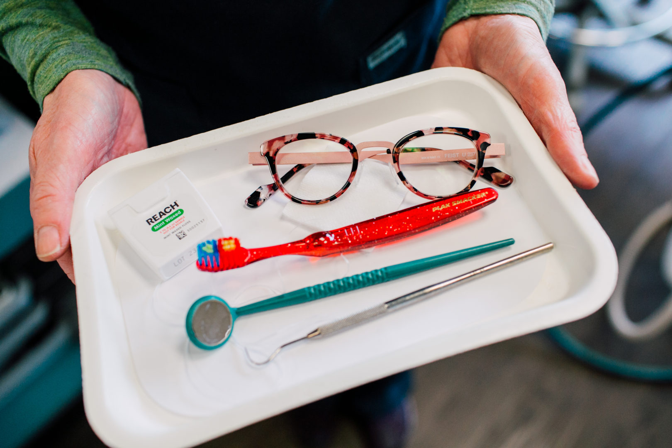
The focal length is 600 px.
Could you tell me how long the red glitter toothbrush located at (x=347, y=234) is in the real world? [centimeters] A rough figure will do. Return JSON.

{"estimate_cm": 15}

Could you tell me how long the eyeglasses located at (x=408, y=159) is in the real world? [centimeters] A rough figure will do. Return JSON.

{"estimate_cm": 14}

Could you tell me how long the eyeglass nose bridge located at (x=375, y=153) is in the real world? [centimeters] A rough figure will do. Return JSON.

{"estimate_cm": 2}

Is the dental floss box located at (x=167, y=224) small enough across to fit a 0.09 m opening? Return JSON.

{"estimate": true}

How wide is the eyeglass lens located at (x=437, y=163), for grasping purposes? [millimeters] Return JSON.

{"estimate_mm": 42}

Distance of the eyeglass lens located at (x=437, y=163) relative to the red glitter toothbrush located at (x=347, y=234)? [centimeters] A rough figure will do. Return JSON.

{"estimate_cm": 7}

